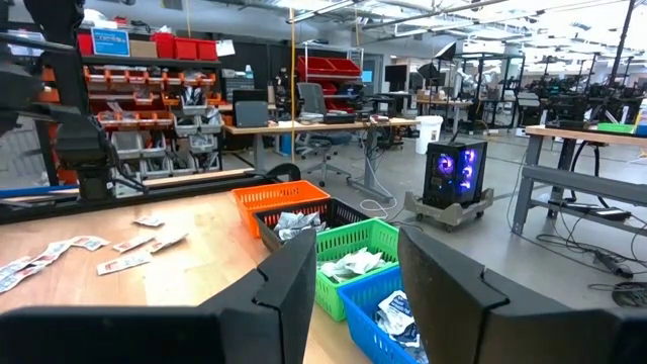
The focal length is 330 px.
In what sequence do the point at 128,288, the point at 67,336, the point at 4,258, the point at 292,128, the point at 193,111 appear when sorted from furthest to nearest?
the point at 292,128
the point at 193,111
the point at 4,258
the point at 128,288
the point at 67,336

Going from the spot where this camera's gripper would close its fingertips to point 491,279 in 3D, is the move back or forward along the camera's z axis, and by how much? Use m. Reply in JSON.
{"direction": "back", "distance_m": 0.041}

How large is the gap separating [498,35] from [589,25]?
1091 mm

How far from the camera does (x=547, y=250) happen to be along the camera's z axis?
206.1cm

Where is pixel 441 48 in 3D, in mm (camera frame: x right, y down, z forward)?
(1812, -2108, 5071)

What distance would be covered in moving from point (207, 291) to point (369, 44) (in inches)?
199.32

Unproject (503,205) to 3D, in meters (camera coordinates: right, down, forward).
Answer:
(1.528, 0.190, 2.779)

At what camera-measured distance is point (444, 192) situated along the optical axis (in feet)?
7.601

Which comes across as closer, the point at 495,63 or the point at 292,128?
the point at 292,128

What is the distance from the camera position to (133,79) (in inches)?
73.38

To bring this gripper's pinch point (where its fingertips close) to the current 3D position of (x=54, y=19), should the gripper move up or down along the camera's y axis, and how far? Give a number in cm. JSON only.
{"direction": "up", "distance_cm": 28.9}

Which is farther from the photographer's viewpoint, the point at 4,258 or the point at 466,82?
the point at 466,82

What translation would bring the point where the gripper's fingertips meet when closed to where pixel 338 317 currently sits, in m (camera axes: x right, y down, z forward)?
(0.004, 0.125, 0.240)

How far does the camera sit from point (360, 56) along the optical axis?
449.9cm

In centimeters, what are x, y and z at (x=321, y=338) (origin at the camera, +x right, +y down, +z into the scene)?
(-0.3, 15.6, 33.0)

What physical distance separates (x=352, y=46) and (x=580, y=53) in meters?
3.192

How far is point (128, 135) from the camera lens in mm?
1945

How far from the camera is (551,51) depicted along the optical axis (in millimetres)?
4639

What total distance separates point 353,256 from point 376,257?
0.030 meters

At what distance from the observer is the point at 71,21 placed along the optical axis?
0.547 meters

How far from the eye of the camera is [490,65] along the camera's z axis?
4749mm

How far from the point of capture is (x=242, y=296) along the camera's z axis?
61 millimetres

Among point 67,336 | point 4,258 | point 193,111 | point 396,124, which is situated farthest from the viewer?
point 396,124

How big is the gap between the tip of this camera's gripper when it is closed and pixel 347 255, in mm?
330

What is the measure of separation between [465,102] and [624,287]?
3.494 metres

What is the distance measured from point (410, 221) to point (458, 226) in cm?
33.9

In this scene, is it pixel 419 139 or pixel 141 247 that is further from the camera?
pixel 419 139
